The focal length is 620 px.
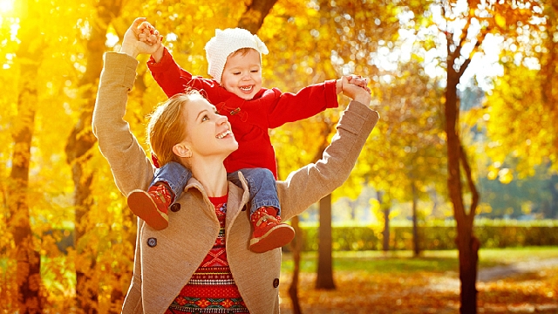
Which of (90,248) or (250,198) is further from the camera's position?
(90,248)

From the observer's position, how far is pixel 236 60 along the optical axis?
2746 millimetres

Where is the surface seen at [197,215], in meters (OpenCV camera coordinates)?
(-0.30, 0.22, 2.33)

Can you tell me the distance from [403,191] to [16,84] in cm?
1620

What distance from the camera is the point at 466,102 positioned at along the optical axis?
15.6 m

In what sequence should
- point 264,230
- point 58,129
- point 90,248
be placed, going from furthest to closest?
point 58,129, point 90,248, point 264,230

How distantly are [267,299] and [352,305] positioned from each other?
33.3 ft

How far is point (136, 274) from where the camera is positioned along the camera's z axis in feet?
7.91

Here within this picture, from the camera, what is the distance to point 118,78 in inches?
90.2

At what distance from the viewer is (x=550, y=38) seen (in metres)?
9.34

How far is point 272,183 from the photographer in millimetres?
2432

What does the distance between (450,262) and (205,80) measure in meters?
19.9

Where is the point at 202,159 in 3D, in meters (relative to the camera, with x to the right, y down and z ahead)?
(-0.29, 0.01, 2.39)

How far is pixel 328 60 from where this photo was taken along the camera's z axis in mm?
10180

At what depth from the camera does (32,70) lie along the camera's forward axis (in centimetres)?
649

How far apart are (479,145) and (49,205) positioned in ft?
85.0

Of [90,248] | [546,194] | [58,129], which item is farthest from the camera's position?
[546,194]

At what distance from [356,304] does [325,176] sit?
33.6 ft

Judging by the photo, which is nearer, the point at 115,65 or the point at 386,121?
the point at 115,65

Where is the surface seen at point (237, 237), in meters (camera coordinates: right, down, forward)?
(-0.15, 0.30, 2.33)

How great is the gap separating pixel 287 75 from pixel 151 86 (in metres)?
6.26

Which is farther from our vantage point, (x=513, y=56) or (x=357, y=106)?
(x=513, y=56)

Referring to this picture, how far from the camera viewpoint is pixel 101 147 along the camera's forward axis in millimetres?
2270
